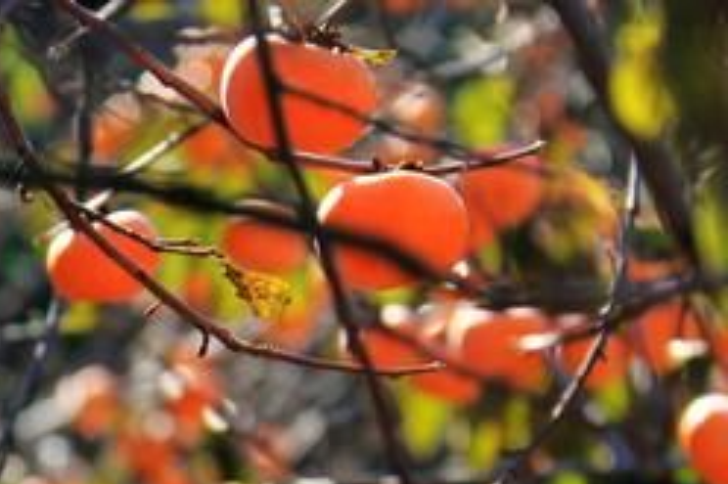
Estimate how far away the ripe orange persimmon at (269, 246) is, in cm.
404.1
